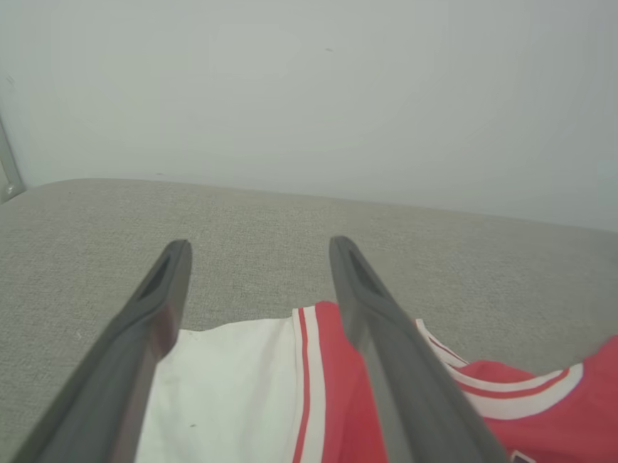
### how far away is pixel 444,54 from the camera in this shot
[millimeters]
Roughly 511 mm

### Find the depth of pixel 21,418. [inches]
Roughly 7.1 in

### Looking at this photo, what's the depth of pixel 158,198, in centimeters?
Roughly 40.3 cm

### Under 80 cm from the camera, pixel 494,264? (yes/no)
Yes

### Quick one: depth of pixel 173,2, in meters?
Roughly 0.465 m

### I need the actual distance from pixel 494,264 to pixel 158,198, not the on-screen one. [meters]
Roughly 0.369 m

